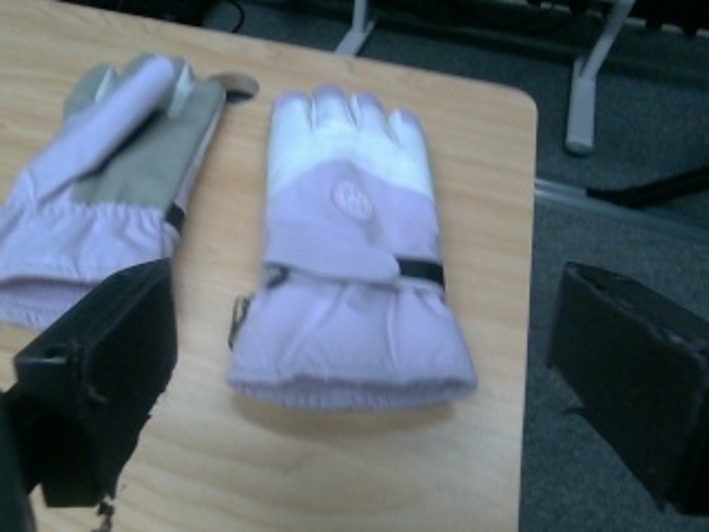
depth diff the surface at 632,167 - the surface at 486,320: 109 cm
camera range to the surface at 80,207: 26 cm
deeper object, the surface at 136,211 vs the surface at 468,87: the surface at 468,87
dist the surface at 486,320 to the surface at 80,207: 24 cm
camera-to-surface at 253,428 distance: 23 cm
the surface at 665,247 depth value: 120 cm
